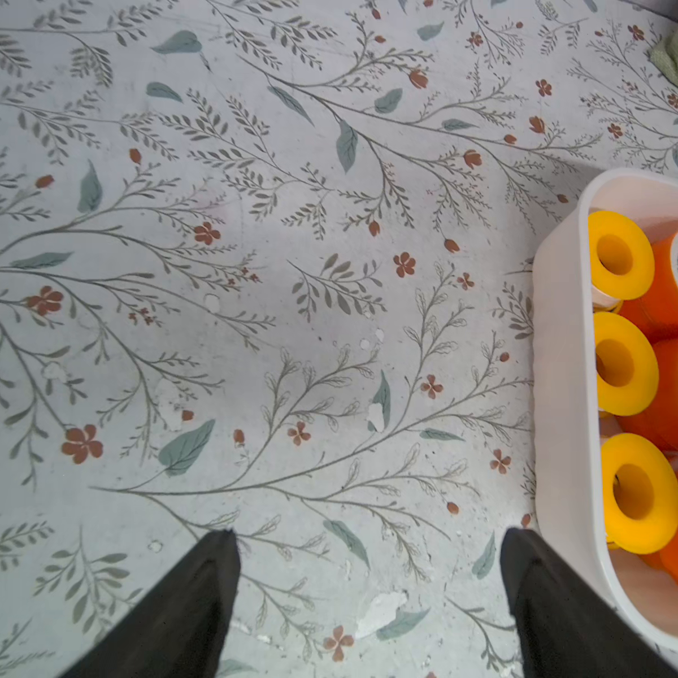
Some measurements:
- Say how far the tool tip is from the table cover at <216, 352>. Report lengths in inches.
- 6 in in a straight line.
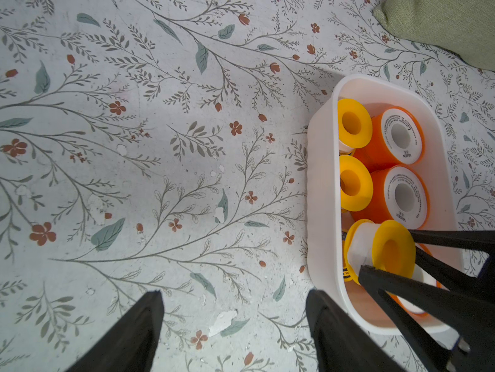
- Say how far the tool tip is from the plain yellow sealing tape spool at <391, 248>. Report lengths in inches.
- 6 in in a straight line.
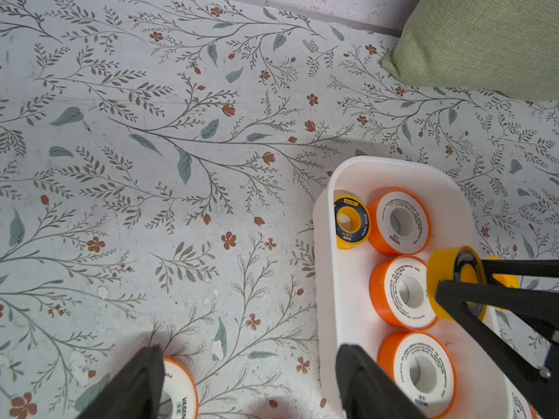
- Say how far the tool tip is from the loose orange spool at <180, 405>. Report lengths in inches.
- 7 in in a straight line.
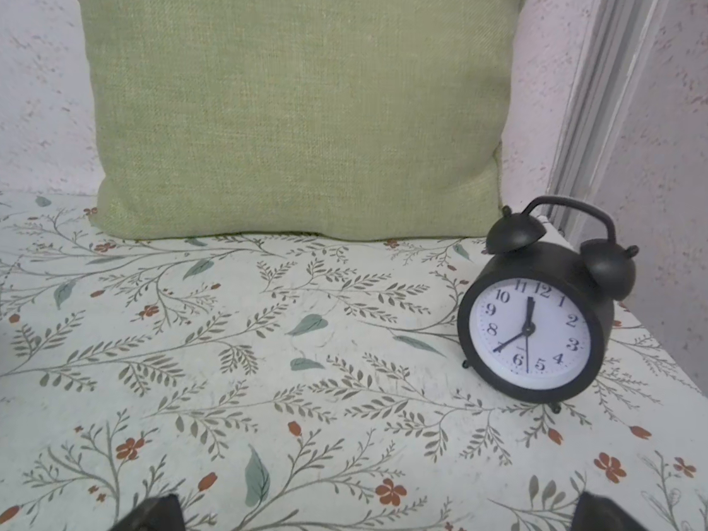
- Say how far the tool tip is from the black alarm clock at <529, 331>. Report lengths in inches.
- 7 in in a straight line.
